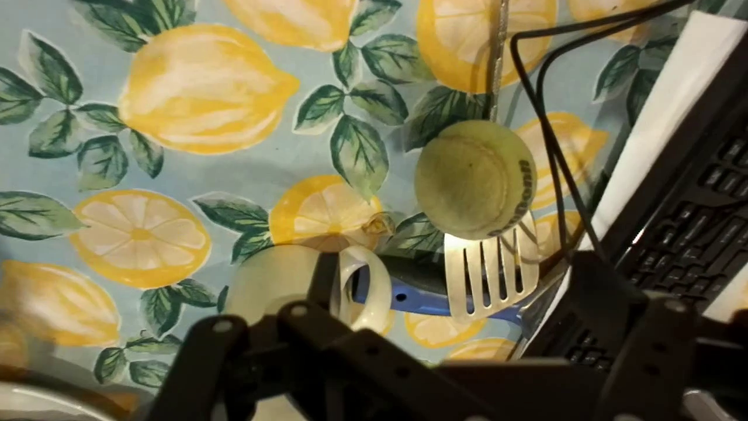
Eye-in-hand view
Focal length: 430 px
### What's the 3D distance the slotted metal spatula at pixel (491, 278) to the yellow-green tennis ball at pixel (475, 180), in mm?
The segment joining the slotted metal spatula at pixel (491, 278) and the yellow-green tennis ball at pixel (475, 180) has a length of 108 millimetres.

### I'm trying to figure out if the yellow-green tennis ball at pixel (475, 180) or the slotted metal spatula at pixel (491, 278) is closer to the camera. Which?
Of the yellow-green tennis ball at pixel (475, 180) and the slotted metal spatula at pixel (491, 278), nearest the camera position is the yellow-green tennis ball.

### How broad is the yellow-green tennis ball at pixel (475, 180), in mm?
To grasp the yellow-green tennis ball at pixel (475, 180), the gripper must open about 62 millimetres.

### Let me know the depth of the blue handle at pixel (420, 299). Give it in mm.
The depth of the blue handle at pixel (420, 299) is 285 millimetres.

